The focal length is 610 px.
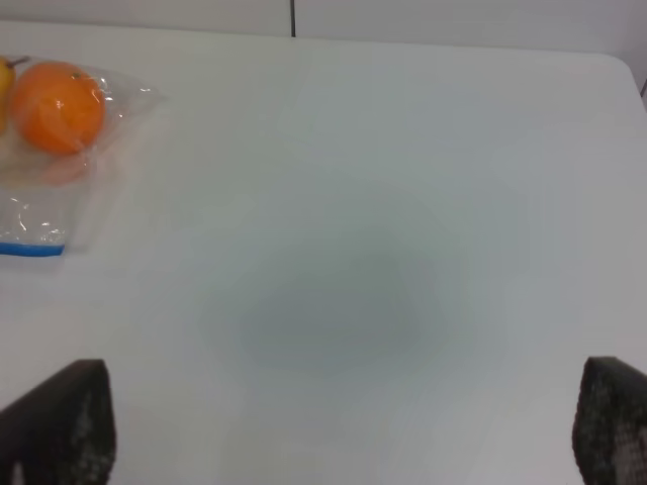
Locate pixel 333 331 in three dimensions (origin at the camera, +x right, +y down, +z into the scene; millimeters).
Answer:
(5, 63, 437)

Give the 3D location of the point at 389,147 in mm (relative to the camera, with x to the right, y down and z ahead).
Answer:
(59, -89, 567)

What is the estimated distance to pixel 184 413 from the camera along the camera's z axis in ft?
1.300

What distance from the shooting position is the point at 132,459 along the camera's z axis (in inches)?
14.86

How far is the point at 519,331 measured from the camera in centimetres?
44.0

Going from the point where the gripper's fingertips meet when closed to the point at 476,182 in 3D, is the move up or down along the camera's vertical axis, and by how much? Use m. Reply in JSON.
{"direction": "up", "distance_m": 0.083}

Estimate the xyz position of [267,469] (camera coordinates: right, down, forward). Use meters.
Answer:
(-0.035, 0.136, 0.374)

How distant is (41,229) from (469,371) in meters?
0.347

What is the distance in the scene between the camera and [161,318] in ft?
1.450

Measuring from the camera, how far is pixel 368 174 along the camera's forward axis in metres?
0.543

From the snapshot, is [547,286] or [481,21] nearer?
[547,286]

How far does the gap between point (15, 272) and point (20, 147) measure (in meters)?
0.134

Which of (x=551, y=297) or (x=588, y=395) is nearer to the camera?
(x=588, y=395)

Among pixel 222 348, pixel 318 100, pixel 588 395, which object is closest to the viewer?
pixel 588 395

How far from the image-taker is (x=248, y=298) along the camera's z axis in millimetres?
454

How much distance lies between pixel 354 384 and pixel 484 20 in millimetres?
433

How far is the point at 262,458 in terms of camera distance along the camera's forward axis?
379mm

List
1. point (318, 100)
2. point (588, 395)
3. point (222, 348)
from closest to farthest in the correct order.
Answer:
point (588, 395) < point (222, 348) < point (318, 100)

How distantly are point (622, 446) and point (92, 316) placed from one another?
39.8cm

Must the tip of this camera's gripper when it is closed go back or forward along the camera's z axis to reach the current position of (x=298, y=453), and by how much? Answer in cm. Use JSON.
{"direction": "forward", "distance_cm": 26.1}

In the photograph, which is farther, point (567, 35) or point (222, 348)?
point (567, 35)

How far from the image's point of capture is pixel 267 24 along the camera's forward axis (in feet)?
2.207

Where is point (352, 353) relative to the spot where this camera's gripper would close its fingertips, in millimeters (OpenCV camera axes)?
(16, 46, 306)

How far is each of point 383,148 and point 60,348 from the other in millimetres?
317

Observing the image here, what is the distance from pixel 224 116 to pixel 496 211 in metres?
0.267

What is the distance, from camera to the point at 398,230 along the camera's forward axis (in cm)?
50.1

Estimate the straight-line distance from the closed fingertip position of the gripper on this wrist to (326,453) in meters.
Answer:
0.279
